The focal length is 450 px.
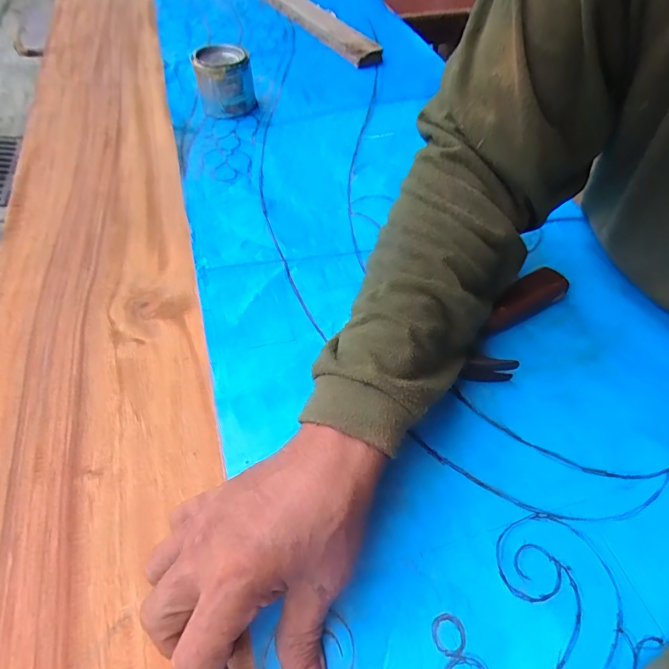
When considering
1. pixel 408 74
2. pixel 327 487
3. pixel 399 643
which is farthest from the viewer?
pixel 408 74

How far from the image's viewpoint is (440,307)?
0.285 meters

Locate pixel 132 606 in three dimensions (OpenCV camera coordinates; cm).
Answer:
(-12.0, 16.2, 26.5)

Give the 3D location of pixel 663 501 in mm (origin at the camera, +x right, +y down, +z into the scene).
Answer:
(221, 112, 299)

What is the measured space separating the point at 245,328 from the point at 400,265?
153 mm

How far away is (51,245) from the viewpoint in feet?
1.444

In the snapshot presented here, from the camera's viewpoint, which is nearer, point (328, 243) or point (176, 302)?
point (176, 302)

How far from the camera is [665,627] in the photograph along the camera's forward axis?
0.258 meters

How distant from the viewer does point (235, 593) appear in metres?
0.210

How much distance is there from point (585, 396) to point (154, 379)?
0.336m

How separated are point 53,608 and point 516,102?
1.340ft

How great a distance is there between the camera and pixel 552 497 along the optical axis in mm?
300

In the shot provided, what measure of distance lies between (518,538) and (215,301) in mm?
295

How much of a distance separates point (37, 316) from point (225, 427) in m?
0.210

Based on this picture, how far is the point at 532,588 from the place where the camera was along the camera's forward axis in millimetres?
268

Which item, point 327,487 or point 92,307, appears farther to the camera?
point 92,307

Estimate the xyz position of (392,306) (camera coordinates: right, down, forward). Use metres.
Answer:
(0.036, -0.018, 0.278)

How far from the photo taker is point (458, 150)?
11.83 inches

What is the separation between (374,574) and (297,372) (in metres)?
0.147

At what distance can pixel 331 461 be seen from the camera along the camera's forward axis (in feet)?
0.772

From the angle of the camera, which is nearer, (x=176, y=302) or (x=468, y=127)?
(x=468, y=127)

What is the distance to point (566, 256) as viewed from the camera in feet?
1.408

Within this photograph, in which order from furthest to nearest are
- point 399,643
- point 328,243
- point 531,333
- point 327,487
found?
point 328,243
point 531,333
point 399,643
point 327,487
